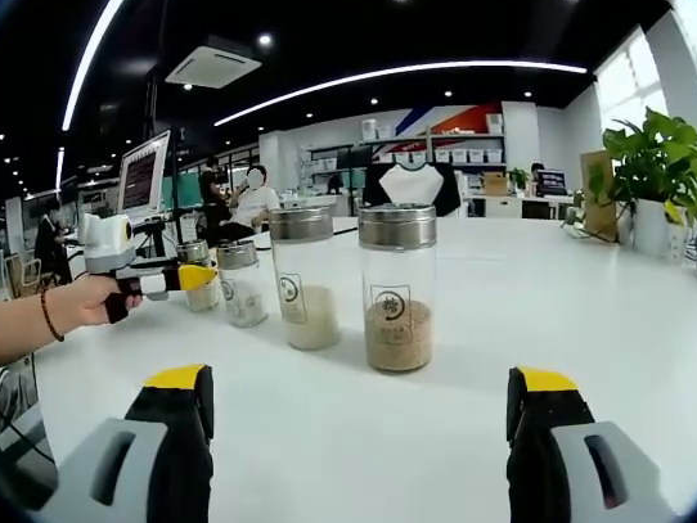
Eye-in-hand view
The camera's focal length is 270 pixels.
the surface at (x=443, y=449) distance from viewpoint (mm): 117
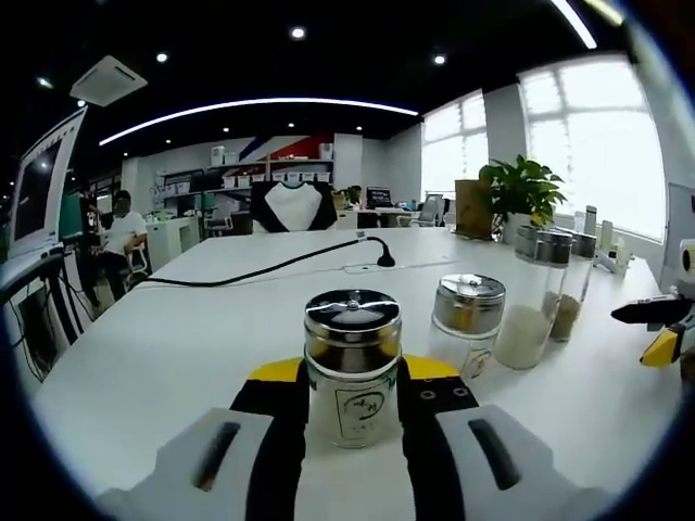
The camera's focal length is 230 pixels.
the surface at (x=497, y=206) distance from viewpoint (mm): 742
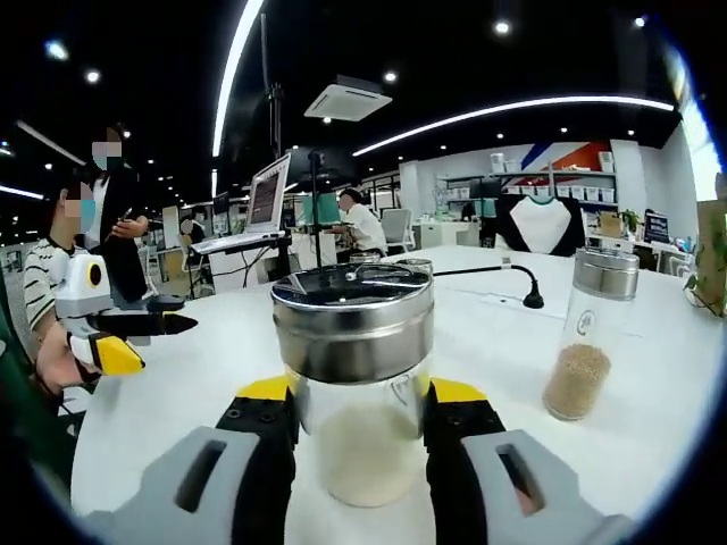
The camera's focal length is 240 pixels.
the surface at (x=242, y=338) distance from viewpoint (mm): 289
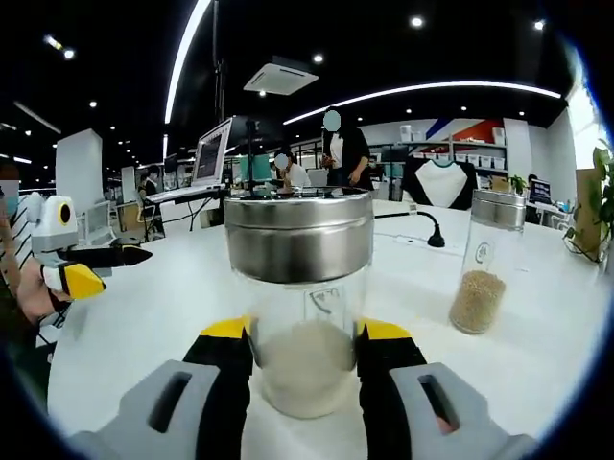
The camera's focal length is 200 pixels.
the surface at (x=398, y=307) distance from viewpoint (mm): 181
